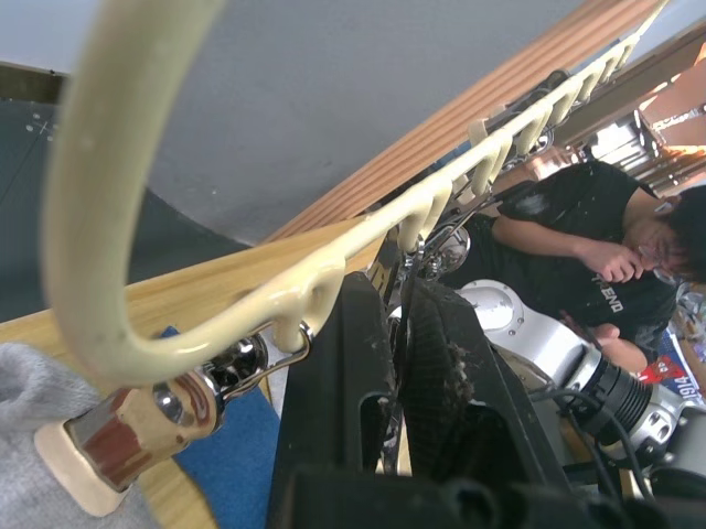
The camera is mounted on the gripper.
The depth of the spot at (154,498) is 27 cm.
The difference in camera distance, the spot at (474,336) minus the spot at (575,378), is -27 cm.
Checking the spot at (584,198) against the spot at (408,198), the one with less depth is the spot at (408,198).
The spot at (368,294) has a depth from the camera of 8 cm.
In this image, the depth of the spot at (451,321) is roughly 7 cm.
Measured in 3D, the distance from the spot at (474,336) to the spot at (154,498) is 28 cm.
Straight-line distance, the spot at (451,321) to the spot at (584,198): 105 cm.
